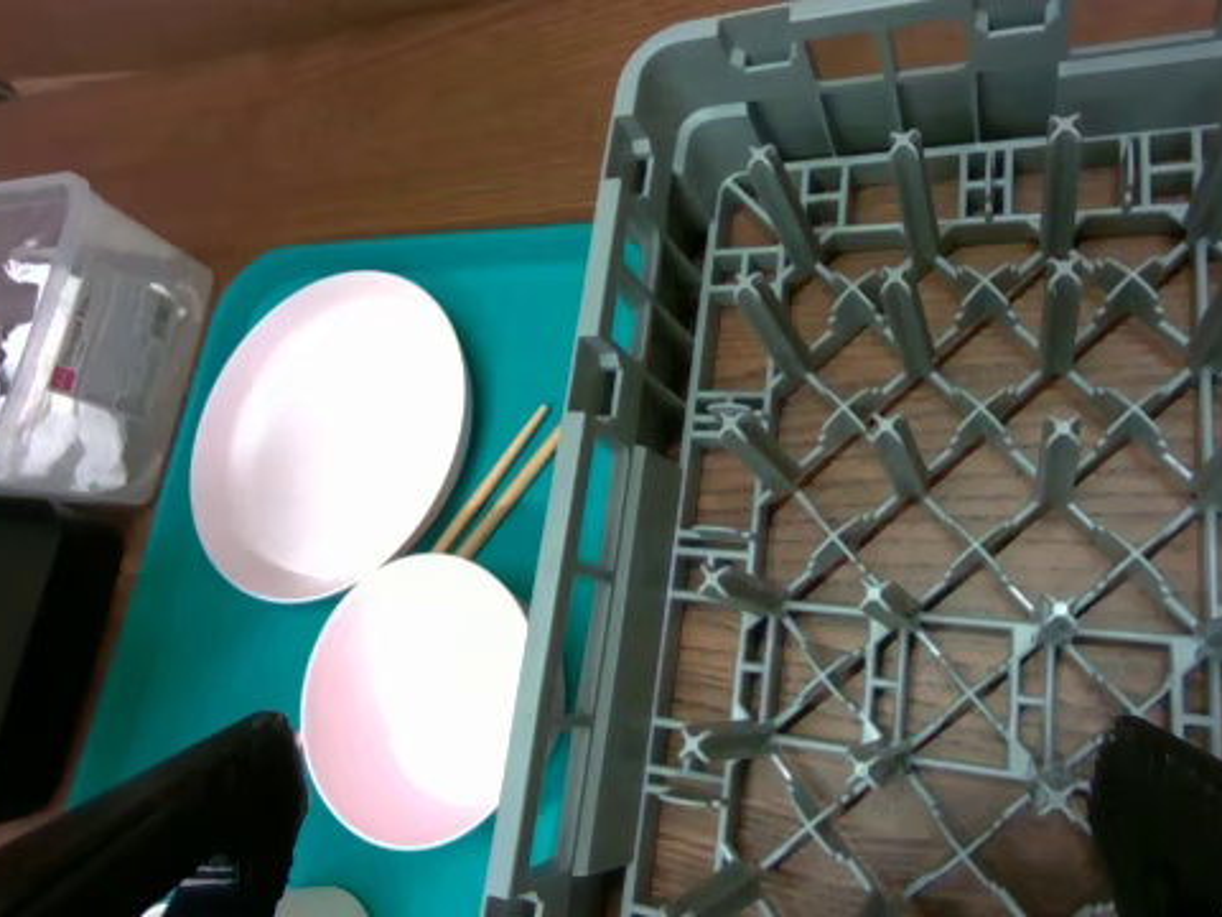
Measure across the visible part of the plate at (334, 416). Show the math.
Physical size ~ 18.5 cm
Edge pixels: (245, 589), (417, 288)
Size in pixels = sqrt((417 - 245)**2 + (589 - 288)**2) = 347 px
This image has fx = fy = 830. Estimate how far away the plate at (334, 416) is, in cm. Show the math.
Depth = focal length * physical size / size in pixels = 830 * 18.5 / 347 = 44.3 cm
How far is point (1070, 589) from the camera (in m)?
0.31
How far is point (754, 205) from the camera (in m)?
0.39
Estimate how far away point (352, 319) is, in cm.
47.9
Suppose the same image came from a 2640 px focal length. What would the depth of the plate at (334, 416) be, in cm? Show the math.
Depth = focal length * physical size / size in pixels = 2640 * 18.5 / 347 = 140.7 cm
